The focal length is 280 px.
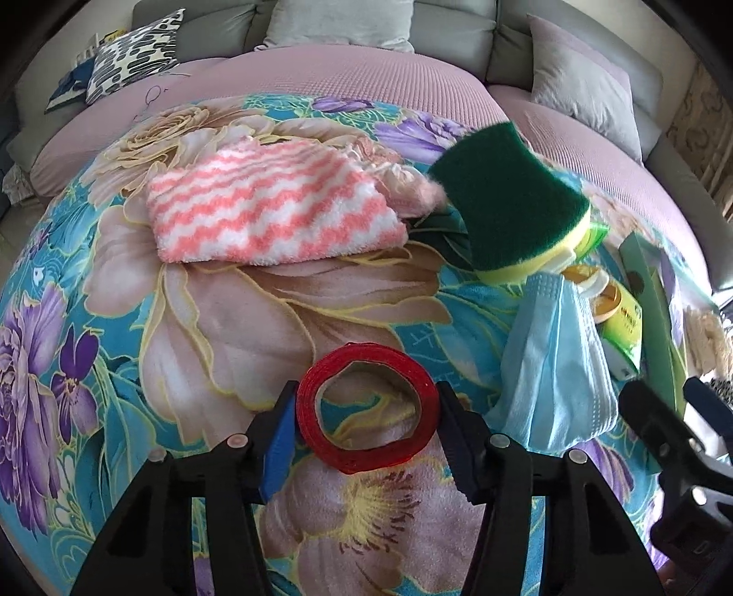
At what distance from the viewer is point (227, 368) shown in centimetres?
12.3

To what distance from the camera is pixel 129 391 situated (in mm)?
106

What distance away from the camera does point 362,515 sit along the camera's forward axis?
0.100 m

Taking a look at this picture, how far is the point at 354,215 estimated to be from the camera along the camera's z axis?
5.23 inches

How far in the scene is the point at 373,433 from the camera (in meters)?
0.117

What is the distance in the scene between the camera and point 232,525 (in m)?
0.044

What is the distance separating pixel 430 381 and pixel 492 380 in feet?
0.145

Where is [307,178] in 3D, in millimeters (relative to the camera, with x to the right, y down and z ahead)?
(-33, -77, 143)

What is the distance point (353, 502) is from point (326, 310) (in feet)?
0.301

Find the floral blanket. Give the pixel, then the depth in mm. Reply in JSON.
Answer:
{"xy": [229, 321], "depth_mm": 132}

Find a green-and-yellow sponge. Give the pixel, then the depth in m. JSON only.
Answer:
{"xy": [513, 206], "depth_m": 0.126}

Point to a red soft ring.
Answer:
(366, 408)

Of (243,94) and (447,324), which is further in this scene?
(243,94)

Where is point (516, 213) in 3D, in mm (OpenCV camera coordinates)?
(79, -53, 125)

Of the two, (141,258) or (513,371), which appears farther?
(141,258)

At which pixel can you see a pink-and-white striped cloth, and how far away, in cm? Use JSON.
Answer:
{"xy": [270, 216], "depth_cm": 13.4}

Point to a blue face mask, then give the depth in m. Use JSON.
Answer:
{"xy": [554, 367], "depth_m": 0.099}

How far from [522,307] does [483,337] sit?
0.033 meters

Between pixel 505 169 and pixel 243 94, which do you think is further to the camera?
pixel 243 94

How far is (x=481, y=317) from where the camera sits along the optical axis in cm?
14.4

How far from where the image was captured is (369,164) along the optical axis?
0.455 feet

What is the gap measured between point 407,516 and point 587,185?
401mm
